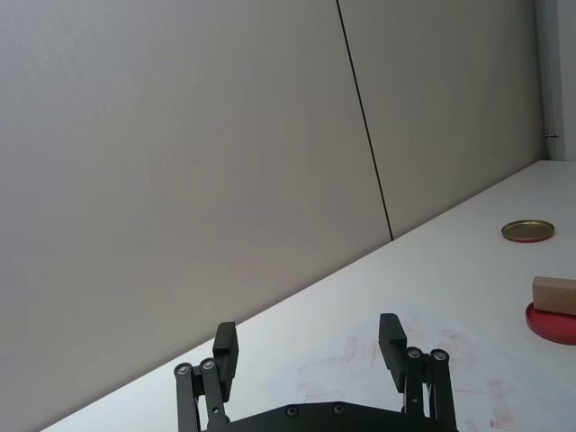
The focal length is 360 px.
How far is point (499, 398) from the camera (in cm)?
28.7
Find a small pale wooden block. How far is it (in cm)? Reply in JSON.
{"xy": [553, 292], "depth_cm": 33.6}
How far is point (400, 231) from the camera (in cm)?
63.8
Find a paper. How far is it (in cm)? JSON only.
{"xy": [500, 395], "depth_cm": 28.8}
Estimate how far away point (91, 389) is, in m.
0.429
